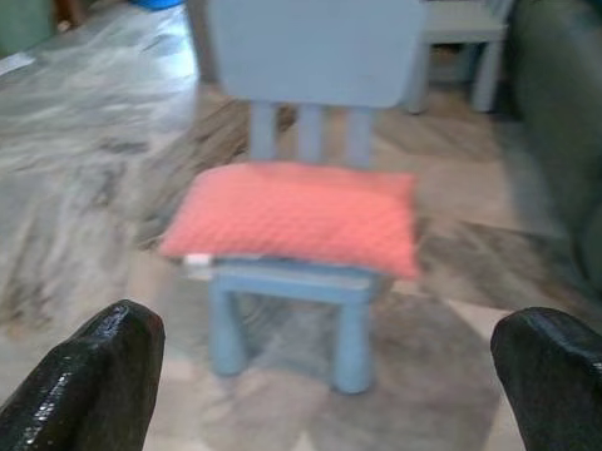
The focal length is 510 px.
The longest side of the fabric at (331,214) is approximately 0.404m.
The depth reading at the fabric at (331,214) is 0.854m.
